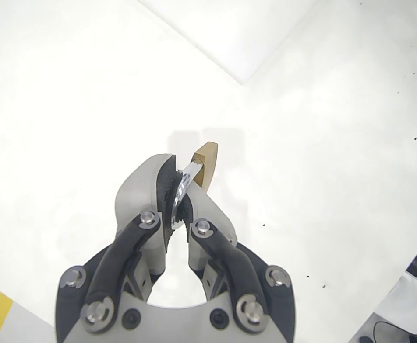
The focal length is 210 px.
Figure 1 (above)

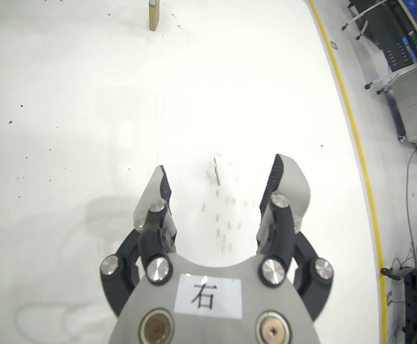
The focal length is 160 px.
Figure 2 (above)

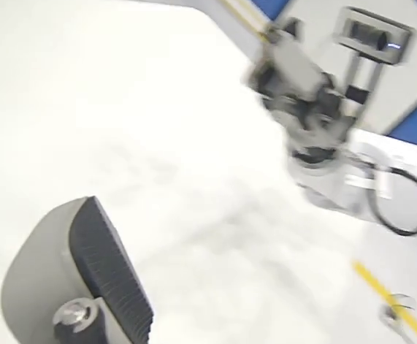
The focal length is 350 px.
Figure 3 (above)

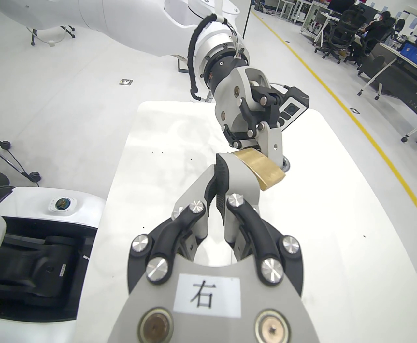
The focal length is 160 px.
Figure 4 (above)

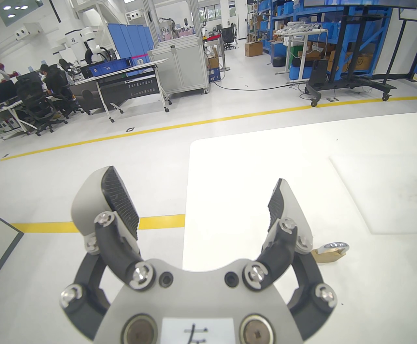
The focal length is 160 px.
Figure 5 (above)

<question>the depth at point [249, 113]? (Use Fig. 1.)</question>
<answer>0.196 m.</answer>
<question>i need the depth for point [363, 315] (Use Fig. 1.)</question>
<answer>0.234 m.</answer>
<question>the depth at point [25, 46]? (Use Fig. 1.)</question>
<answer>0.172 m.</answer>
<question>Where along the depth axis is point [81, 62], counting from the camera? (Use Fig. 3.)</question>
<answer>0.490 m.</answer>
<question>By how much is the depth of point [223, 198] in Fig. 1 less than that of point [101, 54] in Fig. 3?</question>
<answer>0.319 m.</answer>
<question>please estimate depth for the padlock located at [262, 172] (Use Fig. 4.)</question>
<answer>0.140 m.</answer>
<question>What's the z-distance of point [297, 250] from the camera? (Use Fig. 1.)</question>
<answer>0.217 m.</answer>
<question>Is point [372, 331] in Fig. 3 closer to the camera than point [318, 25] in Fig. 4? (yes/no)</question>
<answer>Yes.</answer>
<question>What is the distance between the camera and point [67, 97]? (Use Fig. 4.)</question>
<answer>1.541 m.</answer>
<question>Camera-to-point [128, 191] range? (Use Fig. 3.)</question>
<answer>0.394 m.</answer>
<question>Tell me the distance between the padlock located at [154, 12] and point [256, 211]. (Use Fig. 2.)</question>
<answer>0.302 m.</answer>
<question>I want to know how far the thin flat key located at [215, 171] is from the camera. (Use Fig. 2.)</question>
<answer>0.200 m.</answer>
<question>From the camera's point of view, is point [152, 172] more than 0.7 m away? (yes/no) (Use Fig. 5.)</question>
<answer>Yes.</answer>
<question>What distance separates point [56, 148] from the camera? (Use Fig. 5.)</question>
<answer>2.365 m.</answer>
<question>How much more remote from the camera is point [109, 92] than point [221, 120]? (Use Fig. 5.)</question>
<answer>0.594 m.</answer>
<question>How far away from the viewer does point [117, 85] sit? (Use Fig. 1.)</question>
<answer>0.183 m.</answer>
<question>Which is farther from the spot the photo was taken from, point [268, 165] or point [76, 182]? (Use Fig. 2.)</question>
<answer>Point [268, 165].</answer>
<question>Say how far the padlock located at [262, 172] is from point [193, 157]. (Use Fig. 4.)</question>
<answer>0.246 m.</answer>
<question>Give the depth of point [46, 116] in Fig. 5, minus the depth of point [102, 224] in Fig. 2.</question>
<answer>2.855 m.</answer>
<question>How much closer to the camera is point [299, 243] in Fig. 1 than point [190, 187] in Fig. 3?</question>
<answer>0.233 m.</answer>
